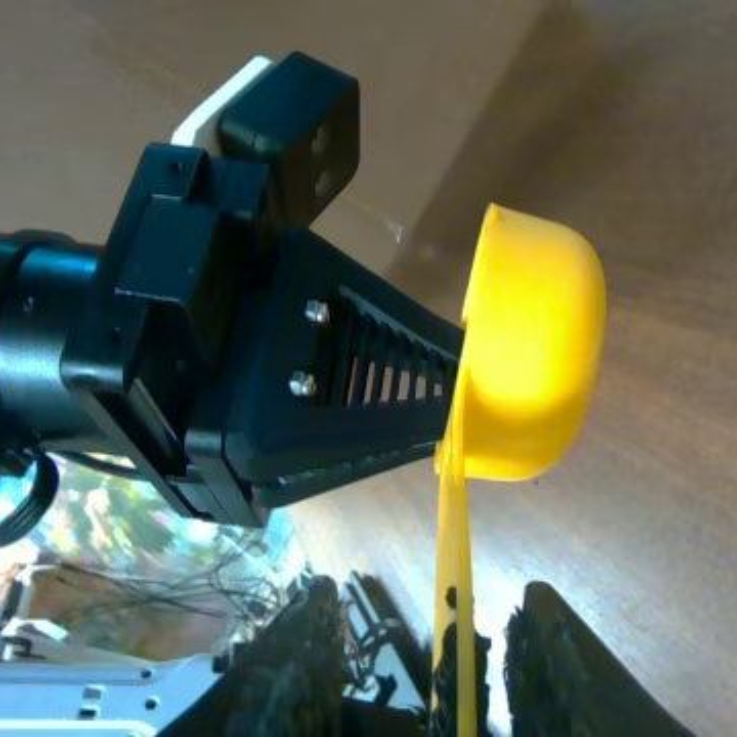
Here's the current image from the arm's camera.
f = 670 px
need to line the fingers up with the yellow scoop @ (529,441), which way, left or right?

Right.

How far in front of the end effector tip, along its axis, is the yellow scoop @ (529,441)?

6.5 cm.

